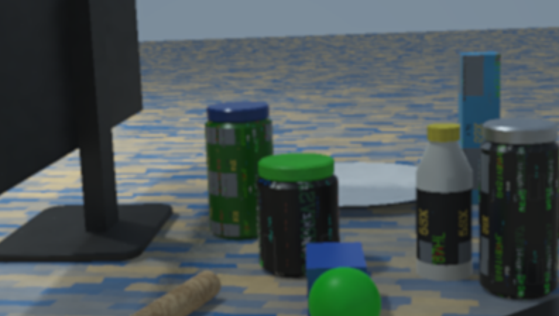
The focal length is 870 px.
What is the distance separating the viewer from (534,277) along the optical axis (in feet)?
2.465

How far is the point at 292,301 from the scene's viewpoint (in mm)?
776

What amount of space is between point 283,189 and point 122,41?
461 millimetres

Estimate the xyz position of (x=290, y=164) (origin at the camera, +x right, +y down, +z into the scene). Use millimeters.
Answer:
(10, 6, 827)

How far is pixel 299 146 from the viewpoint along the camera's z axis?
5.092 ft

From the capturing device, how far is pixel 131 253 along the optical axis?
91.2 cm

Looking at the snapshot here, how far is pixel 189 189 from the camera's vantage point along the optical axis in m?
1.235

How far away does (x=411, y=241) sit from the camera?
945mm

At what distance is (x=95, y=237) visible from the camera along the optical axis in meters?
0.966

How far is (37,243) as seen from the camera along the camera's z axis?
952mm

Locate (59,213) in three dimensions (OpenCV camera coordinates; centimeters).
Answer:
(-27.4, 7.0, 108.1)

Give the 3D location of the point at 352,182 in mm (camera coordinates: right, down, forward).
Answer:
(101, 35, 1224)

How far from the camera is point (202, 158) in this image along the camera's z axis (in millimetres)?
1467

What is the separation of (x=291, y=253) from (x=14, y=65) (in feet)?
1.019
